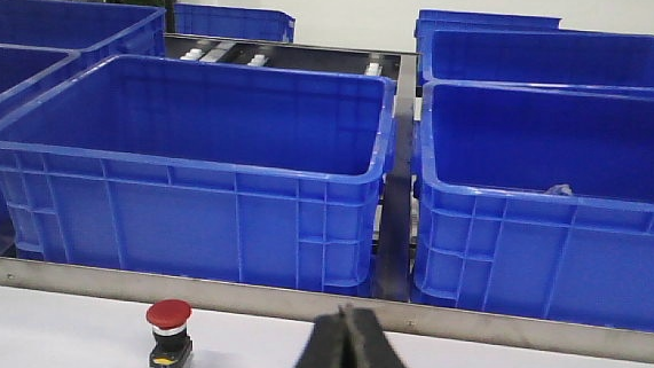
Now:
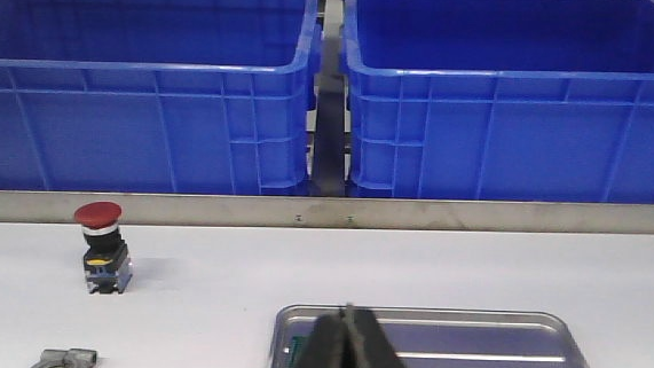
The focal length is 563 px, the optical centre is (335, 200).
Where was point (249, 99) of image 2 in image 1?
[322, 203]
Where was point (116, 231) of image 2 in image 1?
[183, 330]
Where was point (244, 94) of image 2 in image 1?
[318, 198]
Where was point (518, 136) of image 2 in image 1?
[593, 262]
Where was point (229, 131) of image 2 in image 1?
[299, 230]
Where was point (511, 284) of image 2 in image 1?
out of view
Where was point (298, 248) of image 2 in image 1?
hidden
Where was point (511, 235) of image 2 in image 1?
[580, 360]
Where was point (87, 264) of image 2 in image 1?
[153, 361]
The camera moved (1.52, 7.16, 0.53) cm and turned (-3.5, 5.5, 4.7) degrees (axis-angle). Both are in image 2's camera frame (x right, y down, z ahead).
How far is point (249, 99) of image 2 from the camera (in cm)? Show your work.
In image 1: (322, 203)
Lens distortion: small
With the camera's turn undone = (322, 203) rotated by (3.5, -5.5, -4.7) degrees = (266, 172)
Parallax in y = 172 - 99 = 73 px
Pixels from centre = 172 - 200 = -28 px
Depth = (focal length * move down - pixels from centre * move ahead) / parallax = (563 * 7.16 - (-28) * 0.53) / 73 = (4031.08 - (-14.84)) / 73 = 4045.92 / 73 = 55.4 cm
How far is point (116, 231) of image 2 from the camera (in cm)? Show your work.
In image 1: (183, 330)
Lens distortion: small
With the camera's turn undone = (183, 330) rotated by (3.5, -5.5, -4.7) degrees = (136, 312)
Parallax in y = 312 - 231 = 81 px
Pixels from centre = 312 - 200 = 112 px
Depth = (focal length * move down - pixels from centre * move ahead) / parallax = (563 * 7.16 - 112 * 0.53) / 81 = (4031.08 - 59.36) / 81 = 3971.72 / 81 = 49.0 cm
